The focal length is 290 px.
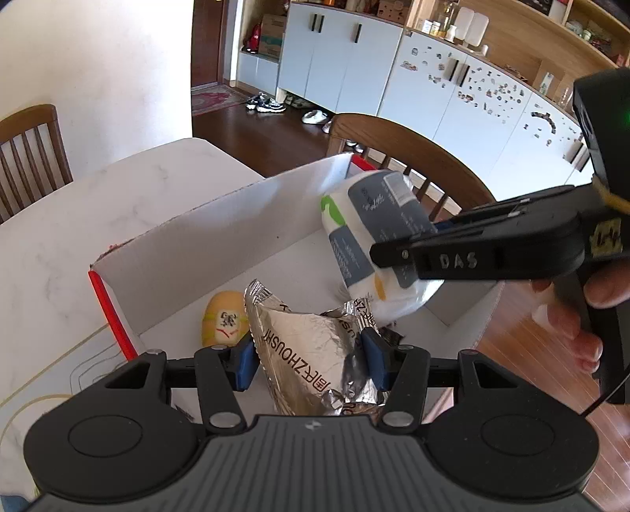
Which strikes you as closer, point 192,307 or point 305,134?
point 192,307

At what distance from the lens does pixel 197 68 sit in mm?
2242

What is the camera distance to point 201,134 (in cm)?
187.9

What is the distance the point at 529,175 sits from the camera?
126.4 cm

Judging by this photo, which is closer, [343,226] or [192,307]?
[343,226]

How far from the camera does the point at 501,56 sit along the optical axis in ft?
3.854

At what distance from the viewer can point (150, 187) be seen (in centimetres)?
37.2

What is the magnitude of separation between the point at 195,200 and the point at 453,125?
1.618 meters

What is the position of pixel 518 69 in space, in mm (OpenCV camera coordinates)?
(1223, -1154, 1143)

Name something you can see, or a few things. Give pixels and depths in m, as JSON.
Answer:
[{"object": "yellow cup-shaped toy", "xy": [224, 317], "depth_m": 0.222}, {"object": "white cardboard box", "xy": [205, 236], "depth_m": 0.231}, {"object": "white marble table", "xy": [79, 220], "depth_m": 0.310}, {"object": "crumpled silver foil packet", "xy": [307, 342], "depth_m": 0.124}]

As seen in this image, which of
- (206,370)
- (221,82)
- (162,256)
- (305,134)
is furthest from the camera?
(221,82)

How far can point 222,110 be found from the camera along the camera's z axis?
7.089 ft

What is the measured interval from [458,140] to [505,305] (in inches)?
38.51

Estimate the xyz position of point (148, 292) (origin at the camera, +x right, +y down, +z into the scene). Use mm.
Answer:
(-136, 24, 217)

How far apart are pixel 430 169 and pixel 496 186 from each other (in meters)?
1.229

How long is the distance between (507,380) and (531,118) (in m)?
1.692

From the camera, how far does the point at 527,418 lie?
4.9cm

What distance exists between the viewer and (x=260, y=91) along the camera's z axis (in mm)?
2364
